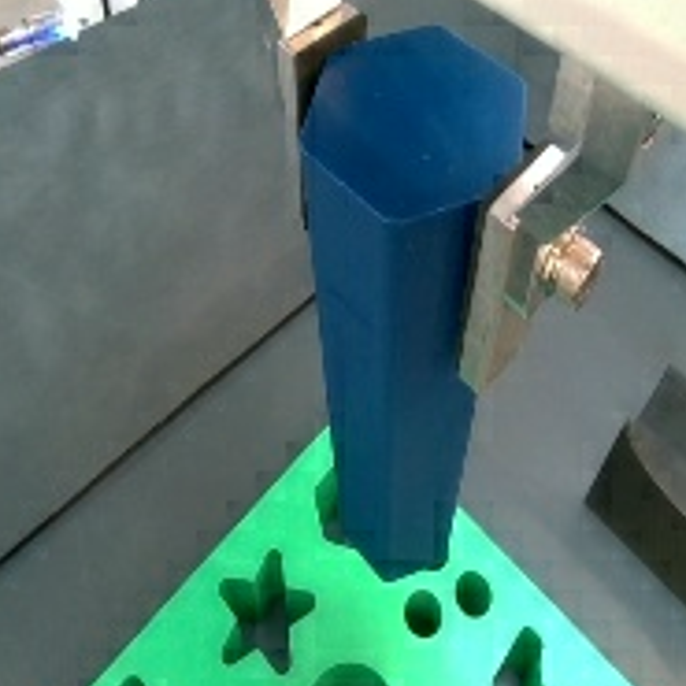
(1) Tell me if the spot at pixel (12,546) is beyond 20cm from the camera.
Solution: Yes
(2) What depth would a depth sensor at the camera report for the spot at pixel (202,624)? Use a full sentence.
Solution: The distance from the camera to the spot at pixel (202,624) is 32cm.
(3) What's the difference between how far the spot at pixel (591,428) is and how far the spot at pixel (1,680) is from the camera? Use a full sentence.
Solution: How much farther the spot at pixel (591,428) is than the spot at pixel (1,680) from the camera: 10cm.
